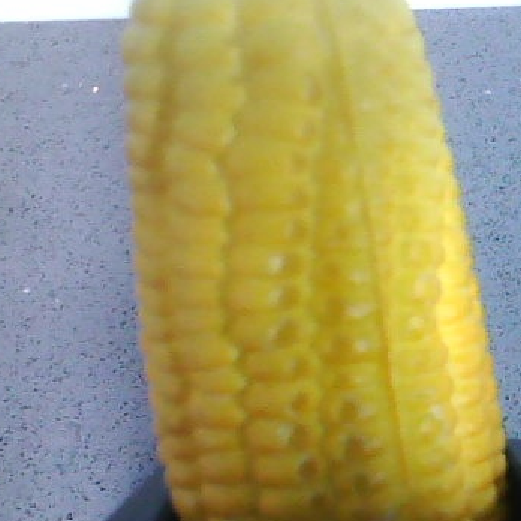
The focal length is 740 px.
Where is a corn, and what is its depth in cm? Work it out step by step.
Location: (315, 339)
Edges: (143, 352), (482, 327)
Span in the image = √((482 - 143)² + (352 - 327)²) = 340 px
True span ≈ 4.2 cm
Depth = focal length × true span / span in the image = 740 × 4.2 / 340 = 9.1 cm
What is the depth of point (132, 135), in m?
0.086
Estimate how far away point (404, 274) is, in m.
0.087
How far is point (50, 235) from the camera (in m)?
0.413
